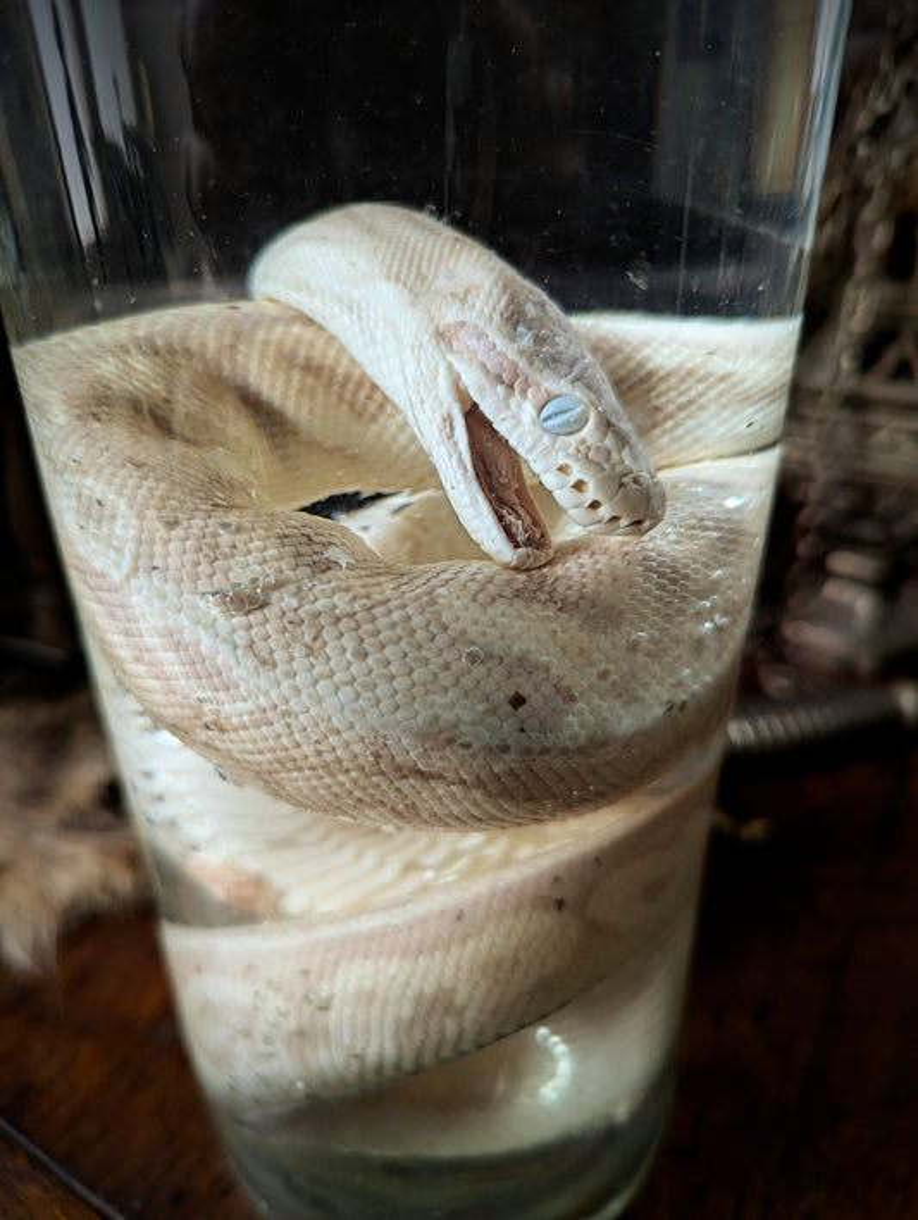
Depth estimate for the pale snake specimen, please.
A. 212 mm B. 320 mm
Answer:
B
